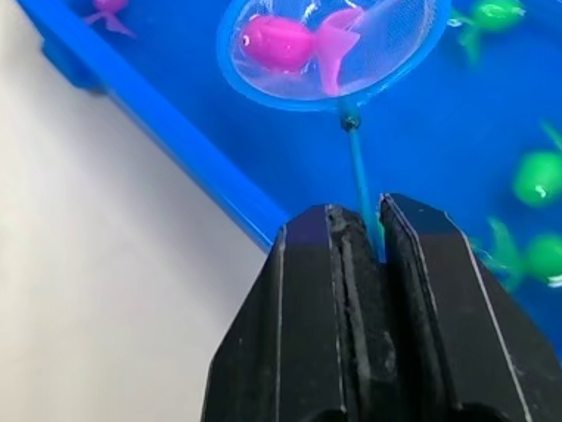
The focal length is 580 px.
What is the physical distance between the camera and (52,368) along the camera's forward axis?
245 millimetres

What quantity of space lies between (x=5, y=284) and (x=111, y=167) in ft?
0.222

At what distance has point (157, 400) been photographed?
23.3 cm

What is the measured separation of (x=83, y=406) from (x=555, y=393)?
0.215m

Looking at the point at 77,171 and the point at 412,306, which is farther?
the point at 77,171

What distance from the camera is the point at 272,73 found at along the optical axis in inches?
7.01

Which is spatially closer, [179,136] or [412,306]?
[412,306]

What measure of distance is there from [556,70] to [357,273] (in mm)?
213

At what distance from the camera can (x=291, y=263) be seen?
71 millimetres

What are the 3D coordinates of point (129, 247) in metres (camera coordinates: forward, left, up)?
(0.260, 0.066, -0.015)

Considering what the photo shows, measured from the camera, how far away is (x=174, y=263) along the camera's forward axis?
25.3 centimetres

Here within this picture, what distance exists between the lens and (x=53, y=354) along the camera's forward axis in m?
0.247

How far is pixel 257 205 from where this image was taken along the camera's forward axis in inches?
7.33

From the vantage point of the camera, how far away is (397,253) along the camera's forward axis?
0.075 m

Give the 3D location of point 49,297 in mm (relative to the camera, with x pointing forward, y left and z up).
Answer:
(257, 99, -36)

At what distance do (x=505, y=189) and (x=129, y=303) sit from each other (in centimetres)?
16.0

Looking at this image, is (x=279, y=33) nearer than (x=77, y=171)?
Yes

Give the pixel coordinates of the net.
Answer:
(332,24)
